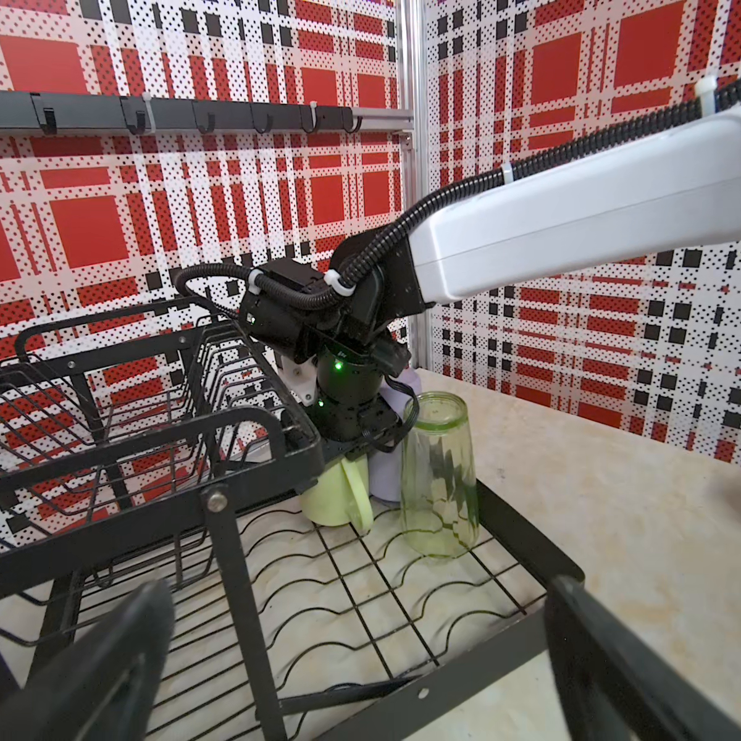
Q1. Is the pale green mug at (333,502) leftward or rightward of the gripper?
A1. Left for the pale green mug at (333,502).

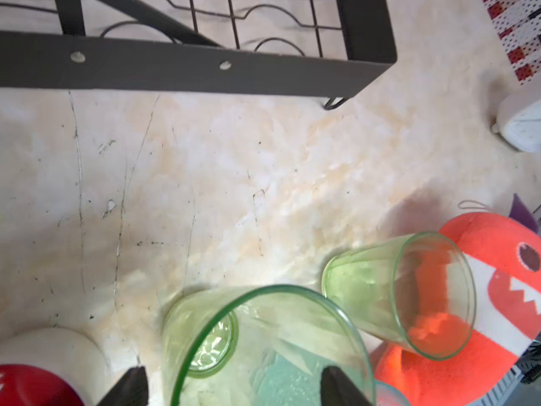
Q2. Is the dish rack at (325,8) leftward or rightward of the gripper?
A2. Right for the dish rack at (325,8).

